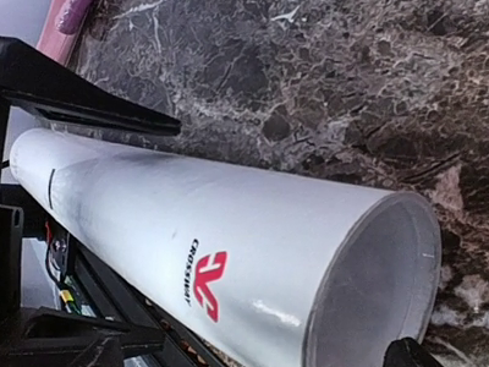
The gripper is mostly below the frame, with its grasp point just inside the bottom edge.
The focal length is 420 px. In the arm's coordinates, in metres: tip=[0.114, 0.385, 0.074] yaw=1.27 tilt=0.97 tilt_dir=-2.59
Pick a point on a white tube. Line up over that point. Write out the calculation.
White tube: pixel (301, 274)
Spot straight below the gripper: (255, 362)
Error right in the picture ≈ 0.013 m
Error up in the picture ≈ 0.024 m
Picture right, in the arm's axes = (cos(yaw), sin(yaw)) = (cos(1.27), sin(1.27)) = (0.296, 0.955)
Picture up, in the arm's axes = (-sin(yaw), cos(yaw)) = (-0.955, 0.296)
Move = error right × picture right + error up × picture up = 0.013 × (0.296, 0.955) + 0.024 × (-0.955, 0.296) = (-0.019, 0.020) m
New position = tip + move = (0.114, 0.385) + (-0.019, 0.020) = (0.095, 0.405) m
Distance to move = √((-0.019)² + 0.020²) = 0.028 m
Already lined up (within 0.02 m)? 0.028 ≥ 0.02, so no
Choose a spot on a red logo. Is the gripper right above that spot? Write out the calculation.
Red logo: pixel (210, 268)
Spot straight below the gripper: (255, 362)
Error right in the picture ≈ -0.017 m
Error up in the picture ≈ 0.023 m
Picture right, in the arm's axes = (cos(yaw), sin(yaw)) = (cos(1.27), sin(1.27)) = (0.296, 0.955)
Picture up, in the arm's axes = (-sin(yaw), cos(yaw)) = (-0.955, 0.296)
Move = error right × picture right + error up × picture up = -0.017 × (0.296, 0.955) + 0.023 × (-0.955, 0.296) = (-0.027, -0.009) m
New position = tip + move = (0.114, 0.385) + (-0.027, -0.009) = (0.087, 0.376) m
Distance to move = √((-0.027)² + (-0.009)²) = 0.028 m
Lined up (within 0.02 m)? 0.028 ≥ 0.02, so no
